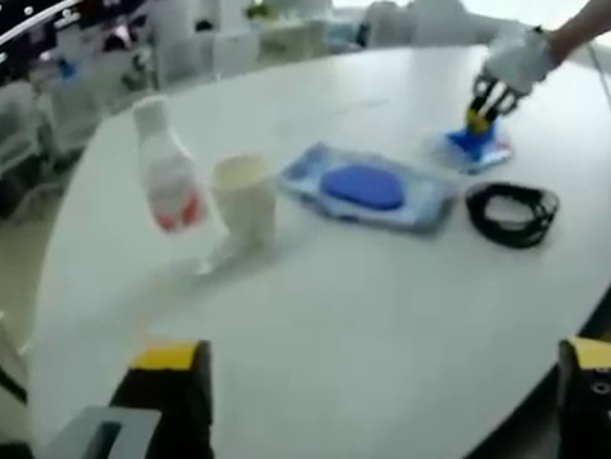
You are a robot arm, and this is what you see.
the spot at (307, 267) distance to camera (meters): 0.315
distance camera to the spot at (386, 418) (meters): 0.191
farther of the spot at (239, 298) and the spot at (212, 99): spot at (212, 99)
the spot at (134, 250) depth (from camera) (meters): 0.368
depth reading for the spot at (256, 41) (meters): 2.902
